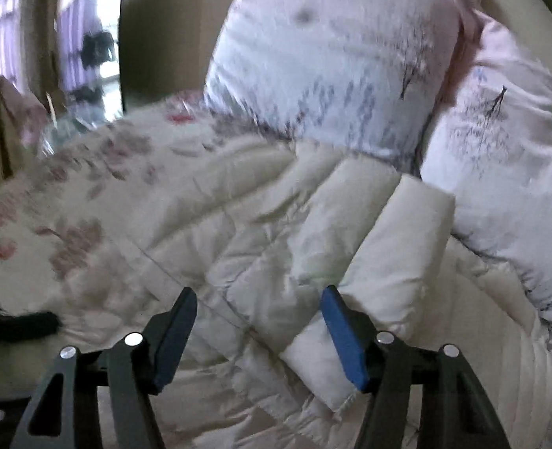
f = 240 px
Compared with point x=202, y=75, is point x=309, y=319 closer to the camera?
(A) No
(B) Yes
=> B
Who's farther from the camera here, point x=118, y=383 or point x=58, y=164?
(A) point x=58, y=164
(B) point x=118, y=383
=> A
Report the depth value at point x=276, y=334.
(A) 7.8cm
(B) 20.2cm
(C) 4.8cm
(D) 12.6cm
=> D
